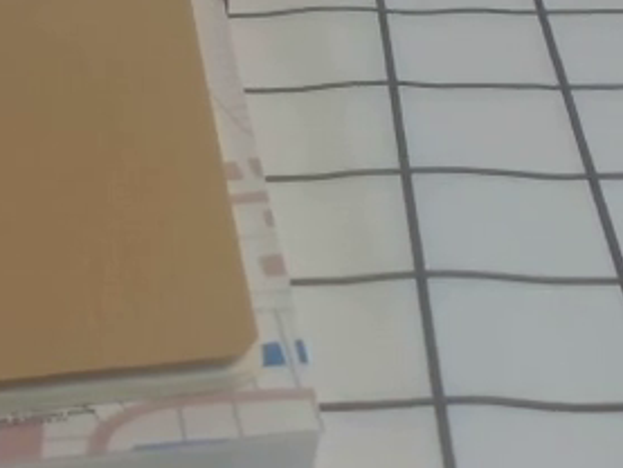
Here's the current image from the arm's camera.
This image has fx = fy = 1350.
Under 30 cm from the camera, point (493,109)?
no

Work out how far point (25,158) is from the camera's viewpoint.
31.1 cm

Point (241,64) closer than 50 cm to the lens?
yes

